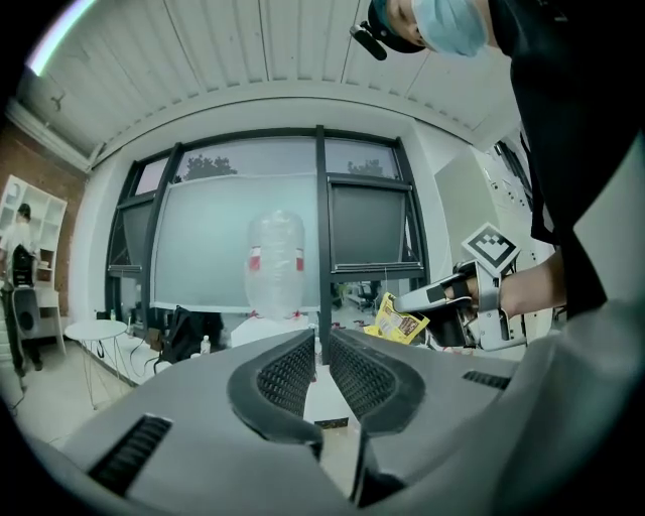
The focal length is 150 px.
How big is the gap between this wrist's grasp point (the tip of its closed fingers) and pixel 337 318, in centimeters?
140.9

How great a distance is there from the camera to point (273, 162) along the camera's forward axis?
1.400 meters

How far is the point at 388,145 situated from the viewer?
5.304 ft

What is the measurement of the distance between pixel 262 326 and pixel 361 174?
1516 mm

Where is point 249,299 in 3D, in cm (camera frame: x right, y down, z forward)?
(-29.8, 17.5, 56.8)

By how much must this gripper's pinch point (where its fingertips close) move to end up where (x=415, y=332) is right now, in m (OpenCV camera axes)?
(0.118, 0.049, 0.066)

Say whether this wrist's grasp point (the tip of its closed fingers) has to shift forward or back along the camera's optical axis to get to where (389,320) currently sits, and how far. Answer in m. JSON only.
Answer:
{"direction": "forward", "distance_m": 0.102}

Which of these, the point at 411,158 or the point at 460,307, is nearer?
the point at 460,307

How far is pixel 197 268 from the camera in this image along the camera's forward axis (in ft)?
3.870

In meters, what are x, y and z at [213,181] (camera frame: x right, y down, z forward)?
(-1.165, -0.796, 1.309)

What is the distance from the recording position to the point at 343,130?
1499 mm

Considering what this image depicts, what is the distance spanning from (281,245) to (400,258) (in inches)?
48.91

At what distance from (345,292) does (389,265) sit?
0.485 metres

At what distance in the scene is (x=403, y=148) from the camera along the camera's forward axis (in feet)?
4.901

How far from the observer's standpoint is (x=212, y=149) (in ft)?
4.530

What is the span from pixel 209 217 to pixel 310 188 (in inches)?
40.68

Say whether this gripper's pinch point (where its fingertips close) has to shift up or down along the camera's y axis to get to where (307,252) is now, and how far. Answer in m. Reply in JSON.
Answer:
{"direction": "up", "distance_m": 0.090}

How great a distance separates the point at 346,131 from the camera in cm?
150.7

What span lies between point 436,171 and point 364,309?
61.37 inches

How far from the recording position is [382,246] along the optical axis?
141.5 cm

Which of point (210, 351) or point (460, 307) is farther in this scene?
point (210, 351)

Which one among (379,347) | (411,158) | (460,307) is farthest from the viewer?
(411,158)

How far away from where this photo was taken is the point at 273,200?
1.329 m

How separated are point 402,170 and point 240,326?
211.4 centimetres

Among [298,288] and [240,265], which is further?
[240,265]

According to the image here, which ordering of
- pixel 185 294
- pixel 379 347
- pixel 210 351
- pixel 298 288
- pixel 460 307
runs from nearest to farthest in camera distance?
1. pixel 379 347
2. pixel 460 307
3. pixel 298 288
4. pixel 210 351
5. pixel 185 294

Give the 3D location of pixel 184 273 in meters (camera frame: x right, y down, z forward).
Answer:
(-1.325, 0.162, 1.159)
